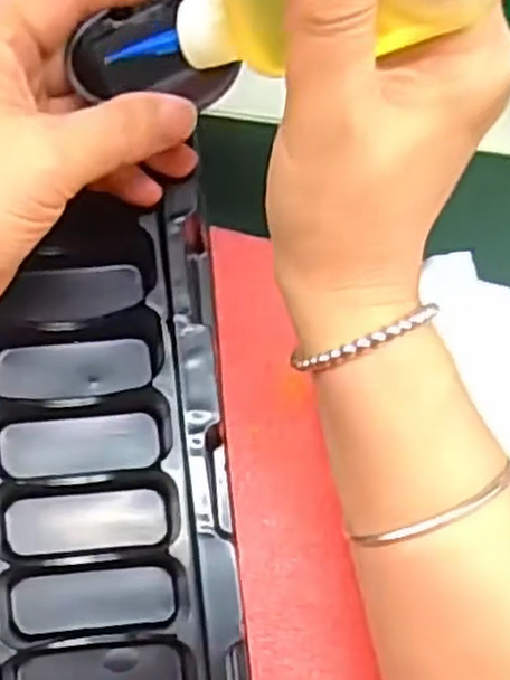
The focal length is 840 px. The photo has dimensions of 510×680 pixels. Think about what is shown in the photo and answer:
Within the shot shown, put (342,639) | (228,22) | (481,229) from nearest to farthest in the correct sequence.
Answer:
(228,22) < (342,639) < (481,229)

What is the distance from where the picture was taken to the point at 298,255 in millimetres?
267

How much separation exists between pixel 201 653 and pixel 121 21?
217mm

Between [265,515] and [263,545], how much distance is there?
0.040 feet

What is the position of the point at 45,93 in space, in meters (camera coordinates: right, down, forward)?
(-0.071, -0.081, 0.296)

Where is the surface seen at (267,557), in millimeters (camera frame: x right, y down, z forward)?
(5, 87, 331)

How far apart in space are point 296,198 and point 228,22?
0.05m

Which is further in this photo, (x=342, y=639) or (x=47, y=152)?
(x=342, y=639)

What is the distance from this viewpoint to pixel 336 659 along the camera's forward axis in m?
0.33

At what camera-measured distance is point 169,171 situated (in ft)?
1.03

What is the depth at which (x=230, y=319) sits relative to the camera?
352 millimetres

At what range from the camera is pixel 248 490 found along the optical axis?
1.103ft

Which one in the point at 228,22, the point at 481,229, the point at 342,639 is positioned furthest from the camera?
the point at 481,229

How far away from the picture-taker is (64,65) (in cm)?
29.4

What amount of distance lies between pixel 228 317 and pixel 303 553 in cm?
10.1

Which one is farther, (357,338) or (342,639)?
(342,639)

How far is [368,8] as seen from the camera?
22.5 cm

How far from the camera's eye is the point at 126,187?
1.020 feet

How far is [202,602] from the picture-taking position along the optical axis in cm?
28.4

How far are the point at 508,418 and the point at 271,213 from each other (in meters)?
0.16

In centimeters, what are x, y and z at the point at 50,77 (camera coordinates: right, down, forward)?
(-6.8, -8.4, 29.2)
